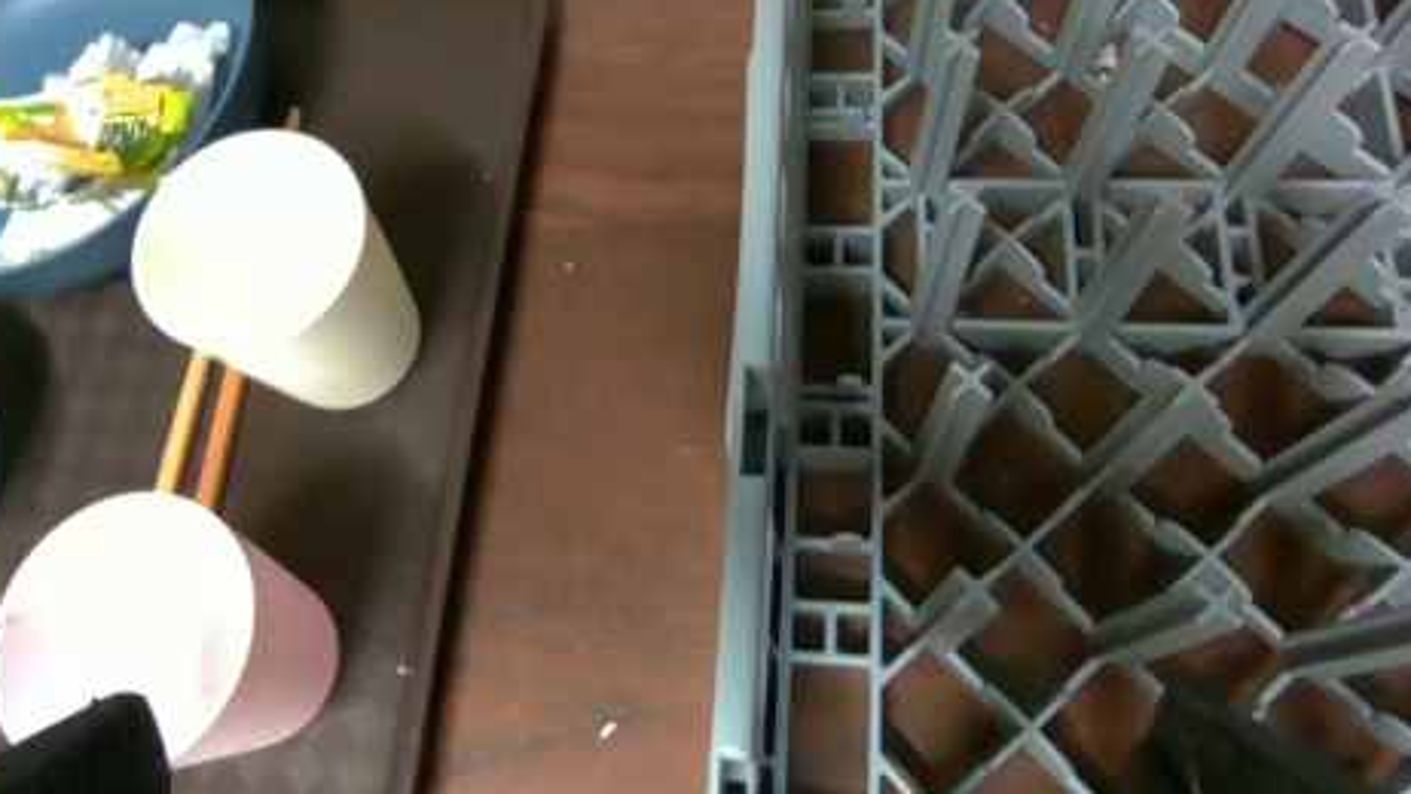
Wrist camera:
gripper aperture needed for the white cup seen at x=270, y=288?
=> about 0.071 m
